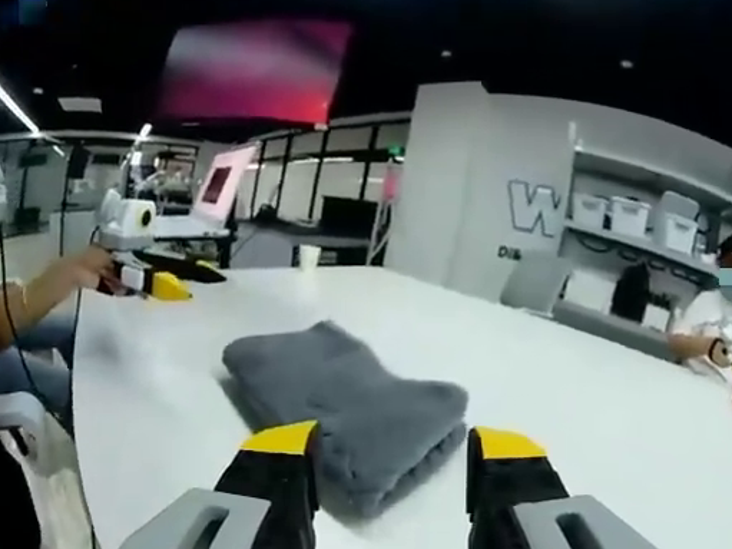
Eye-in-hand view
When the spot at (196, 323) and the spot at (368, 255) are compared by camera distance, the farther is the spot at (368, 255).
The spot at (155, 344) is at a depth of 362 millimeters.
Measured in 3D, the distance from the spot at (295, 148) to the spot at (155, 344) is 5347 millimeters.
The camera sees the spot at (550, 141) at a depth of 2247 millimeters.
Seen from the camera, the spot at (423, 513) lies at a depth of 186 millimeters.
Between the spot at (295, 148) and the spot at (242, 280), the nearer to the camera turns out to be the spot at (242, 280).
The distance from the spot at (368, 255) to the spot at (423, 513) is 2907 millimeters.
